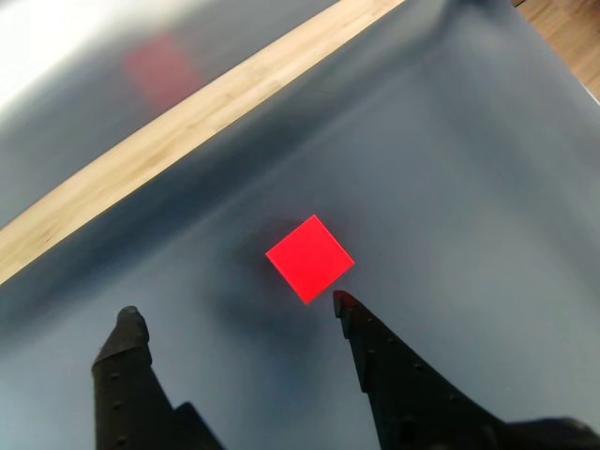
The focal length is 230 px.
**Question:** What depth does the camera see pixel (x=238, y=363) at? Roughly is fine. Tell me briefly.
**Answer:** I'd say 143 mm.

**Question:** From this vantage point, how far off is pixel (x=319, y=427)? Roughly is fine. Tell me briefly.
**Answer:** Depth: 143 mm.

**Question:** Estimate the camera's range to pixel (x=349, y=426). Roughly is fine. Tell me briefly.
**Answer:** Roughly 143 mm from the viewpoint.

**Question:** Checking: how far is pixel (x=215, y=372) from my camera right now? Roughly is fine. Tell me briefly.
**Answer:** It's 143 mm away.

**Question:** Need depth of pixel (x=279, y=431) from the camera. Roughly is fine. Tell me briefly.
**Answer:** Pixel (x=279, y=431) sits about 142 mm away.

